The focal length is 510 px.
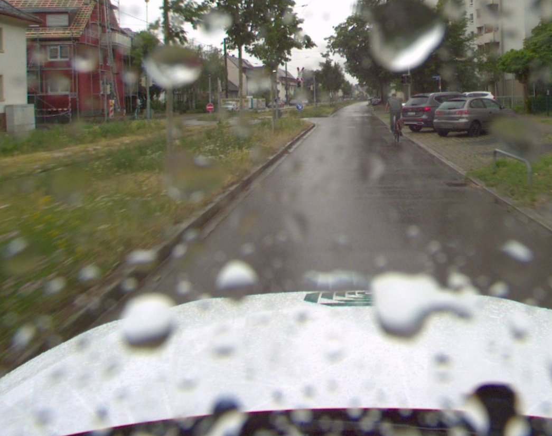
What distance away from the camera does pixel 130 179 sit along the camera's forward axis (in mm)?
8295

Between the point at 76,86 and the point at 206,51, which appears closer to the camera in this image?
the point at 76,86

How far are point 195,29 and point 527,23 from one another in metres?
66.4

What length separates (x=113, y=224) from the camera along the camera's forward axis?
5085mm

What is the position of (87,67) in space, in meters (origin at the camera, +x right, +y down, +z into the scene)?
(-15.78, -12.61, 43.88)

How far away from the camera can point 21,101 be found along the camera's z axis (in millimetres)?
32790

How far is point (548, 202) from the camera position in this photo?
695 centimetres

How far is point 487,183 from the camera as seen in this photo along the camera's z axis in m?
8.73

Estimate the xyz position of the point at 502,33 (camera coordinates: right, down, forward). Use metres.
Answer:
(31.26, -24.55, 64.21)

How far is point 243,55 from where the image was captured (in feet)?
46.3

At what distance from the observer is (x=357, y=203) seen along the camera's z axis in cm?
745

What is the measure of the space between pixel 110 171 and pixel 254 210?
3.05m

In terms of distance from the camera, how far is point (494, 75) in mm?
65292

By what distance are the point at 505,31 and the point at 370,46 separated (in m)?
23.1

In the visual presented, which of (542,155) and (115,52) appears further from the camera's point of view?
(115,52)

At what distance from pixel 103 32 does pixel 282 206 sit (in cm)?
4420

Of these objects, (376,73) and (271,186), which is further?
(376,73)

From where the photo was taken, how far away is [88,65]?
4413cm

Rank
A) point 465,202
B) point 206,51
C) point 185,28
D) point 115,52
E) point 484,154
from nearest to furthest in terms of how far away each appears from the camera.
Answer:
1. point 465,202
2. point 185,28
3. point 484,154
4. point 115,52
5. point 206,51

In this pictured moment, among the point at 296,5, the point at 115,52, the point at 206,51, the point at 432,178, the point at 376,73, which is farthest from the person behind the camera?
the point at 206,51

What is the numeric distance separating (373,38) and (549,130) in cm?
4423

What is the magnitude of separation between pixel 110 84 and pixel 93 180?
3914 centimetres

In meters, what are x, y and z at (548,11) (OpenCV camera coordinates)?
(36.98, -26.96, 61.72)
